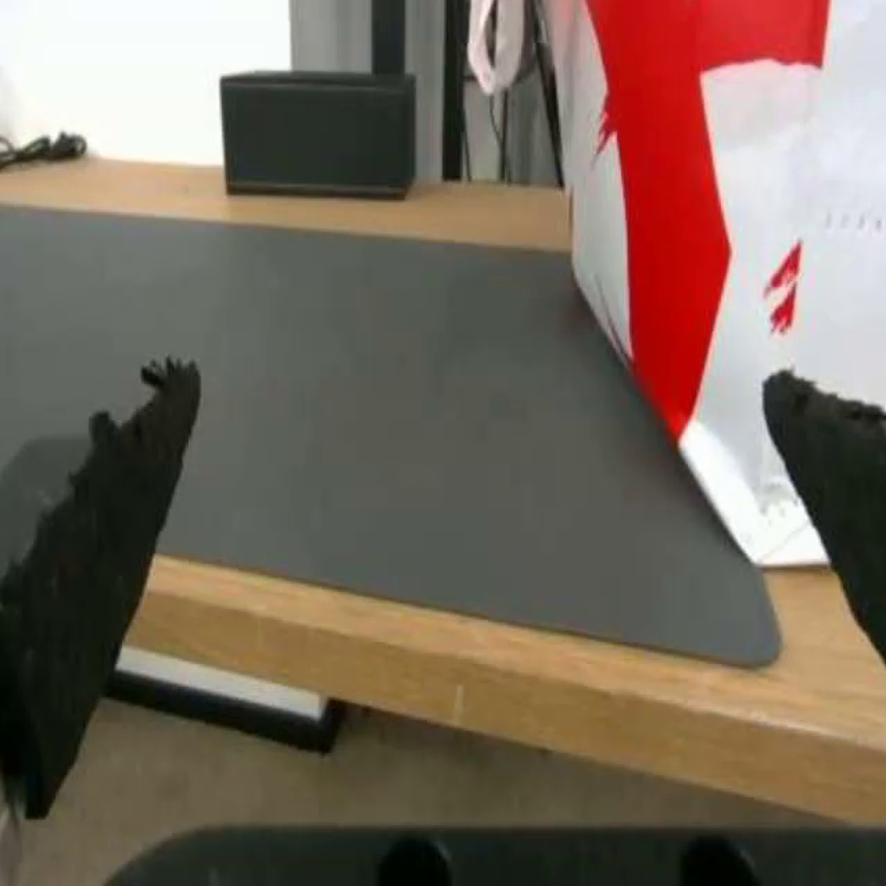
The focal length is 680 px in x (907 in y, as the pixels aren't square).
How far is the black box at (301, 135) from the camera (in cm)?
73.4
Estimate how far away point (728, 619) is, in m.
0.23
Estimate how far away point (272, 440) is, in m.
0.32
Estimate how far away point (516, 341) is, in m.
0.43
